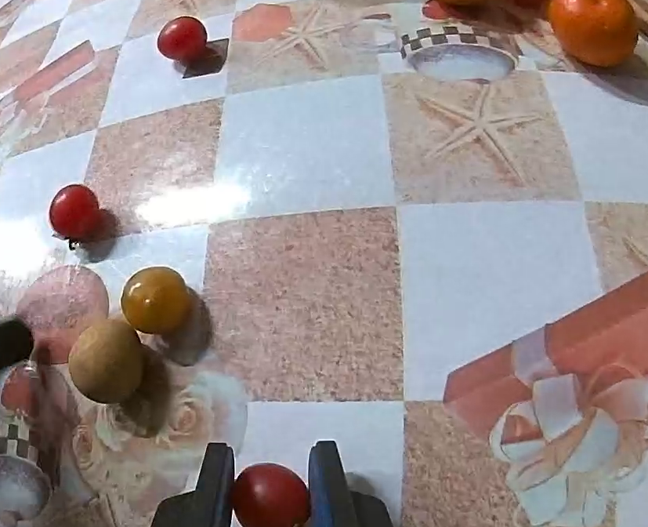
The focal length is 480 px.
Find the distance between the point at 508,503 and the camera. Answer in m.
Relative to the camera, the point at 508,503 sits at a depth of 0.116 m.

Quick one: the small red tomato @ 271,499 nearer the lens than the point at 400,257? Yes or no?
Yes

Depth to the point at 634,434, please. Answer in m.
Along the camera's viewing axis, the point at 634,434 is 0.116 m out.

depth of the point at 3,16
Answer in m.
The point at 3,16 lies at roughly 0.309 m from the camera.

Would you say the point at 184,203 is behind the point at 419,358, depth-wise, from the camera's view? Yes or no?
Yes

